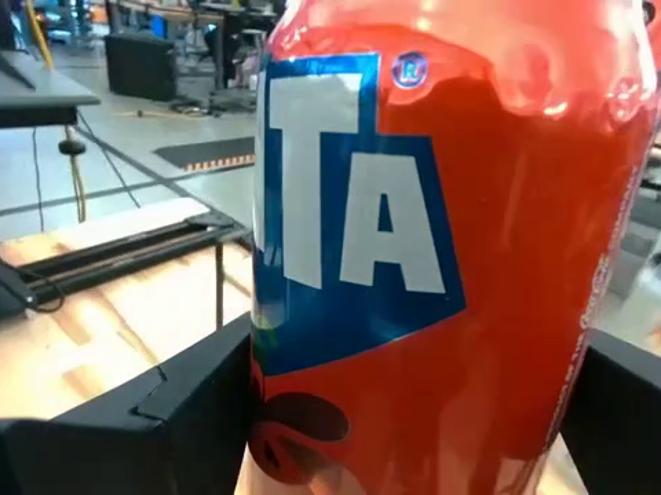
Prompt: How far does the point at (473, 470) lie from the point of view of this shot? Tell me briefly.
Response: The point at (473, 470) sits 6.9 cm from the camera.

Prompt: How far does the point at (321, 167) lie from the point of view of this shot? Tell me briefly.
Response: The point at (321, 167) sits 6.1 cm from the camera.

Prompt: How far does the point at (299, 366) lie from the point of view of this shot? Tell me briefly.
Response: The point at (299, 366) sits 7.1 cm from the camera.

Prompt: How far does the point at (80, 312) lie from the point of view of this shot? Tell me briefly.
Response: The point at (80, 312) sits 58.2 cm from the camera.

